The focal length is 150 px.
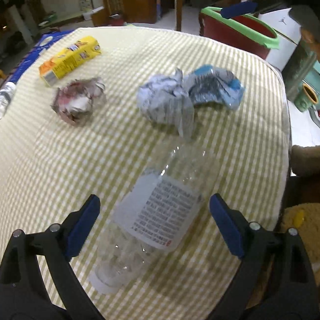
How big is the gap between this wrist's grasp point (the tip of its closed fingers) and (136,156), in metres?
0.055

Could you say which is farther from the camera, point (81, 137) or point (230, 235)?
point (81, 137)

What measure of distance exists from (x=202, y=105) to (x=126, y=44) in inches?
8.77

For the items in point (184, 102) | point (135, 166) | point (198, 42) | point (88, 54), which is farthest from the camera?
point (198, 42)

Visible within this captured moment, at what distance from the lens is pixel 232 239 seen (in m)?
0.074

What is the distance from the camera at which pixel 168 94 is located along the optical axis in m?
0.143

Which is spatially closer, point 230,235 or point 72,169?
point 230,235

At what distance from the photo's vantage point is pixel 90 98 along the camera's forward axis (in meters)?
0.154

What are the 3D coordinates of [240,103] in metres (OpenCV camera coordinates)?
(0.120, -0.082, 0.190)

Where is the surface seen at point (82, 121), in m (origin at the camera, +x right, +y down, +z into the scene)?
(-0.107, -0.052, 0.184)

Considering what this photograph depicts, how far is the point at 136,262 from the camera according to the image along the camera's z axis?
12.6 centimetres

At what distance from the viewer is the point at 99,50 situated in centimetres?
22.4

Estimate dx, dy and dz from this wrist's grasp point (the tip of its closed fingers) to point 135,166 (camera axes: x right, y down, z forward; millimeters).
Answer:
(-22, -23, 33)

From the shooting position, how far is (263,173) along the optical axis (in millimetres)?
156

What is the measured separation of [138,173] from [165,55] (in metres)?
0.219

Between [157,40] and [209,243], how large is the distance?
0.362m

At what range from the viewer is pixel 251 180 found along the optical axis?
15.4 centimetres

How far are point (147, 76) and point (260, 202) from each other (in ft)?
0.766

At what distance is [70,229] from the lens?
0.067 metres

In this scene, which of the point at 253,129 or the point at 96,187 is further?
the point at 253,129

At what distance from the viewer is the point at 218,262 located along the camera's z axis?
0.126 metres

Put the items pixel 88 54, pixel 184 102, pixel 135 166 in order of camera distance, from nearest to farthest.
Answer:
pixel 184 102 → pixel 135 166 → pixel 88 54

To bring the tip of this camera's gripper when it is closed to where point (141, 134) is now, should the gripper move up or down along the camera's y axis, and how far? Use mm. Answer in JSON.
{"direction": "up", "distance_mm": 60}

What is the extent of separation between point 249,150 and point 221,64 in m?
0.172

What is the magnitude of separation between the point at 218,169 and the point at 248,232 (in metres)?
0.098

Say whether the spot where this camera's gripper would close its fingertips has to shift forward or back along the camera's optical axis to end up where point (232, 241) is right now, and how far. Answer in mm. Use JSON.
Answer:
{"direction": "back", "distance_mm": 58}

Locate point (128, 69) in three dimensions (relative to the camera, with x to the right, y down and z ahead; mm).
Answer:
(-53, -151, 217)
